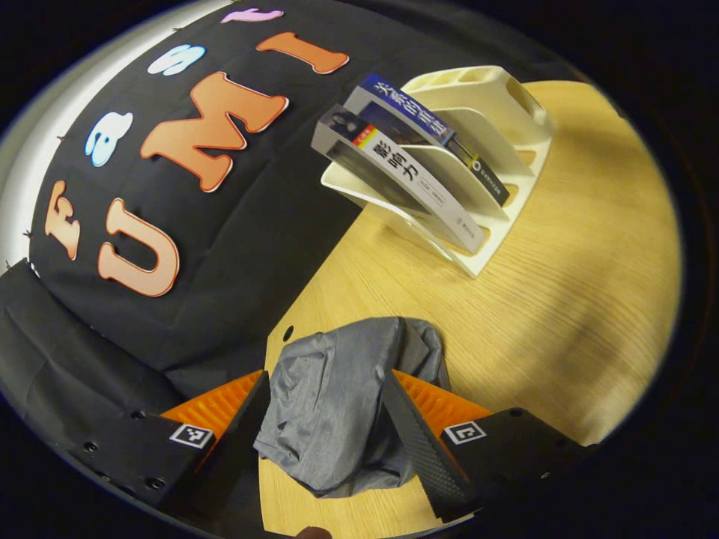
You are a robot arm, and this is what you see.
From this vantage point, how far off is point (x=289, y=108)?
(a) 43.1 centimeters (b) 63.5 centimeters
a
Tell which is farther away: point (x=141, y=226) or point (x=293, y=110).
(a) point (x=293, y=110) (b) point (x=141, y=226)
a
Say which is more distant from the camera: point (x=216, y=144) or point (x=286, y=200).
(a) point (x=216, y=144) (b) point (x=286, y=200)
b
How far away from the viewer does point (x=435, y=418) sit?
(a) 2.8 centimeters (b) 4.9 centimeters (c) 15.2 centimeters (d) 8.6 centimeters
d
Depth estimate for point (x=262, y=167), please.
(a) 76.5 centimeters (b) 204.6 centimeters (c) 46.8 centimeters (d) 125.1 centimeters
c
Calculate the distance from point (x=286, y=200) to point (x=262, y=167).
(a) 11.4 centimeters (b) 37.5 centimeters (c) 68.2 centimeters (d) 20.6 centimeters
a
